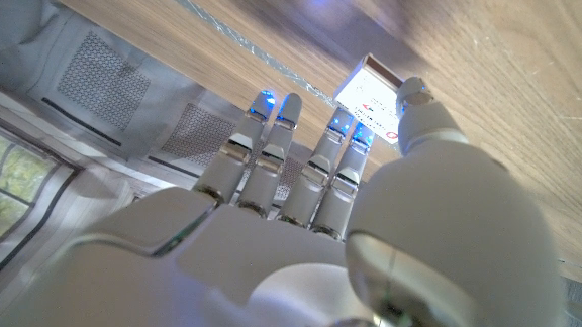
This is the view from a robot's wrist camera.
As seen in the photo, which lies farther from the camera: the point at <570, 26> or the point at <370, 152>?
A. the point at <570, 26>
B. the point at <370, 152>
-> B.
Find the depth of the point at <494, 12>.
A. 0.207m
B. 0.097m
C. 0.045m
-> B.
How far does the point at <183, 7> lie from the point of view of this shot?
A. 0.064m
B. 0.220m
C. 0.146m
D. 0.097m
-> B.
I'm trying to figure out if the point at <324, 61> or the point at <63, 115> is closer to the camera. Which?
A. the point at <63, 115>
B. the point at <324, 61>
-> B.
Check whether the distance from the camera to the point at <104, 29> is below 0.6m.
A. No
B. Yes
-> B.
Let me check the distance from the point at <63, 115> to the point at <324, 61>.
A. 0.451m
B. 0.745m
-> A.
